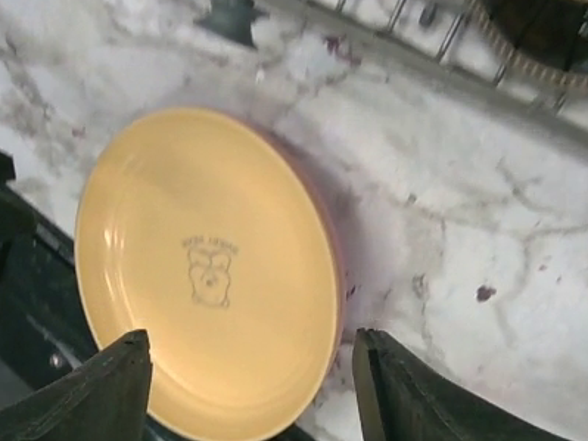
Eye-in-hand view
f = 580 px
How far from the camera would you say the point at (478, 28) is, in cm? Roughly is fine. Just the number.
28

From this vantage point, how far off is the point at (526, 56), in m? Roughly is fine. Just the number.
0.23

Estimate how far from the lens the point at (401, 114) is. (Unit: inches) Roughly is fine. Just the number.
12

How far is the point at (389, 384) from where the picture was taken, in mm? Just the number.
105

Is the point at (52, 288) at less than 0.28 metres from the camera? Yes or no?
no

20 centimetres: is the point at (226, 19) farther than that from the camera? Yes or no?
yes

